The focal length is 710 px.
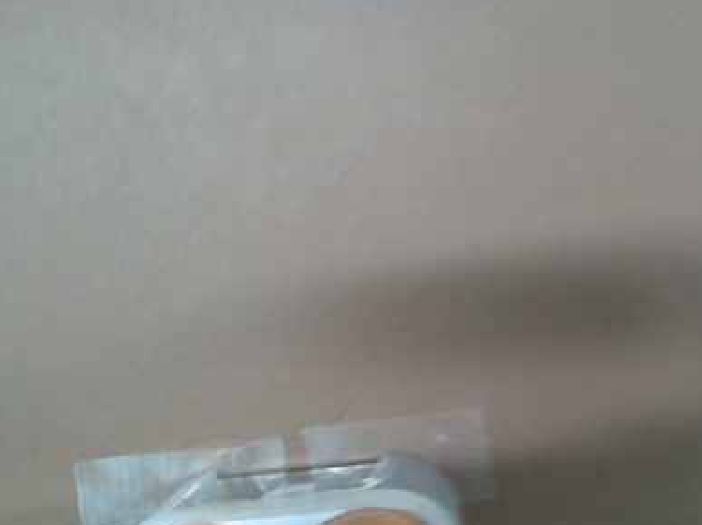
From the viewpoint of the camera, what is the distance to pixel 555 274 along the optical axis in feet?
0.69

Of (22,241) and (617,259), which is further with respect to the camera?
(22,241)

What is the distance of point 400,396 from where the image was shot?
218 mm

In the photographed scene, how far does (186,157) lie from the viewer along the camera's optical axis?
21.9cm

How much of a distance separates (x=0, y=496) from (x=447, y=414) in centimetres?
14.6

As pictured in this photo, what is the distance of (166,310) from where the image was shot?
22.4 centimetres

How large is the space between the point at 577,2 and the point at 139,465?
19.5cm

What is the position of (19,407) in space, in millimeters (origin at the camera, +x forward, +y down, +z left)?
(233, 46, 103)

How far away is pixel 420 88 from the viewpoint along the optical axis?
209 mm

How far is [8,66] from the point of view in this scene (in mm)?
223

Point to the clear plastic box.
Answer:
(456,522)

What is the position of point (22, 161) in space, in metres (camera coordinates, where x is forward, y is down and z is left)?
(0.225, -0.030, 0.097)

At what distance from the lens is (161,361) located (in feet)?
0.74

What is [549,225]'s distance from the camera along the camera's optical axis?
0.21m

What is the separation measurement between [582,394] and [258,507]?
0.339ft

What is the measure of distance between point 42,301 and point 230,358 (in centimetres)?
6.0
